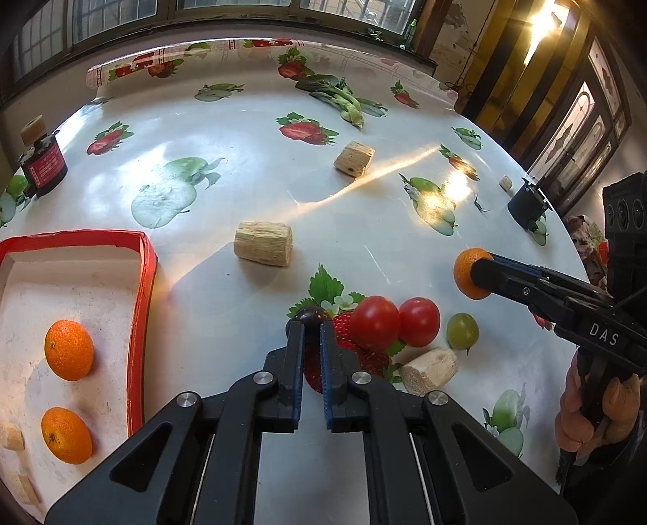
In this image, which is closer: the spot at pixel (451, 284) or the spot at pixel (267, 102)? The spot at pixel (451, 284).
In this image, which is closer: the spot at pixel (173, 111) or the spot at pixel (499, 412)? The spot at pixel (499, 412).
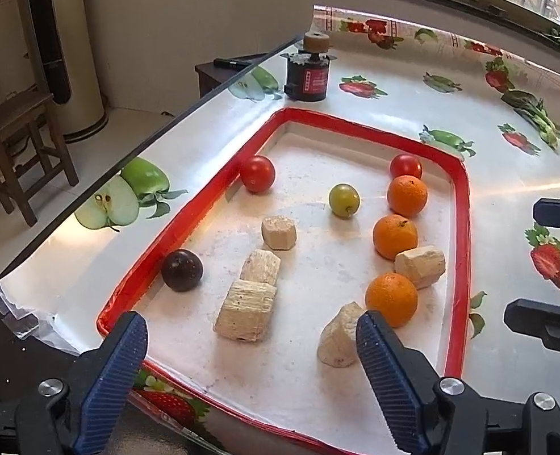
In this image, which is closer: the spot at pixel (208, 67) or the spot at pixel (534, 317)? The spot at pixel (534, 317).
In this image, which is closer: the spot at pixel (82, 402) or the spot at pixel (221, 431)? The spot at pixel (82, 402).
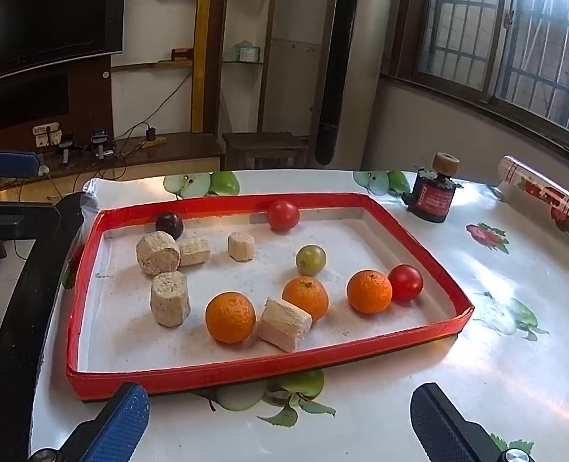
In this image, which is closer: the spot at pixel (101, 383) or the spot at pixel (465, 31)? The spot at pixel (101, 383).
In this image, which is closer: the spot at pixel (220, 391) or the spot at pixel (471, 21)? The spot at pixel (220, 391).
